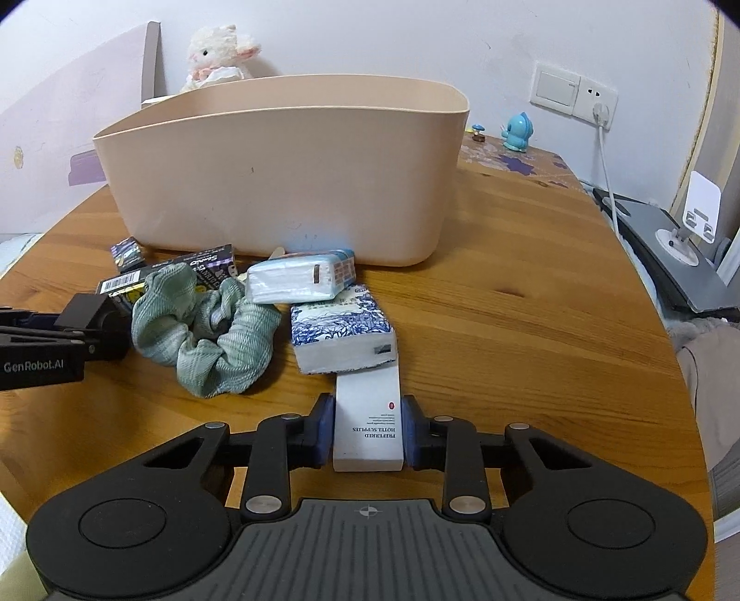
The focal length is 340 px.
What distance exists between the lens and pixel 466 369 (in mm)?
190

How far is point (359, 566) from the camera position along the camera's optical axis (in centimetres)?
4.3

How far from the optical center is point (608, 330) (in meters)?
0.216

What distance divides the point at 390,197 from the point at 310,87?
0.737ft

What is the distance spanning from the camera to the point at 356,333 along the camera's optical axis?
153 mm

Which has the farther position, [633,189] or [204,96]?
[633,189]

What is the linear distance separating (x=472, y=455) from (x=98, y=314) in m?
0.219

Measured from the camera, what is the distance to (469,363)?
0.632 feet

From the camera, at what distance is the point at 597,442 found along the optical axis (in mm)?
155

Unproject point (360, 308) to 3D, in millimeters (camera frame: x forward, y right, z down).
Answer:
(169, -5, -8)

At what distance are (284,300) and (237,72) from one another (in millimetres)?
547

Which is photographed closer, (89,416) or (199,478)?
(199,478)

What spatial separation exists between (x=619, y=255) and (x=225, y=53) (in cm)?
67.2

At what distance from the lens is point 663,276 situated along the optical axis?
0.363 metres

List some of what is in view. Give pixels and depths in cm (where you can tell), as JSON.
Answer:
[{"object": "grey stand", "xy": [670, 254]}, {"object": "blue-patterned tissue pack", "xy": [342, 330], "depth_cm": 15.4}, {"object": "flat white box", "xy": [367, 423], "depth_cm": 13.4}, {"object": "blue figurine", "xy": [516, 131], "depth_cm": 47.4}, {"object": "cable", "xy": [601, 115]}]

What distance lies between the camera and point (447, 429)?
0.097 meters

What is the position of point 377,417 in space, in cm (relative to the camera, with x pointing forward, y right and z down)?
(13.5, 0.3, 3.7)
